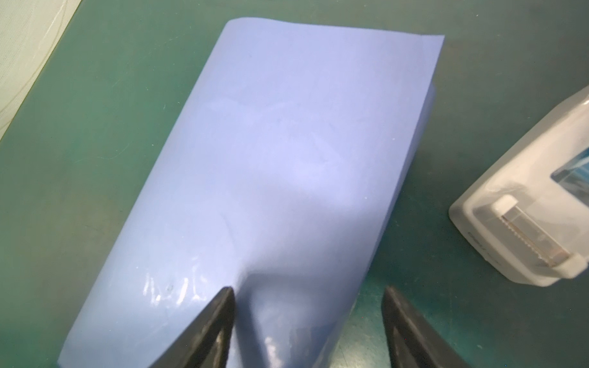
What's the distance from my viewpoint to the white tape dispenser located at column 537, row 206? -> about 94 mm
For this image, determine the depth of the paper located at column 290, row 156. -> about 106 mm
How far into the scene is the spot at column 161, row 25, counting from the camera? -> about 315 mm
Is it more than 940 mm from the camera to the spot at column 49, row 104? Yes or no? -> no
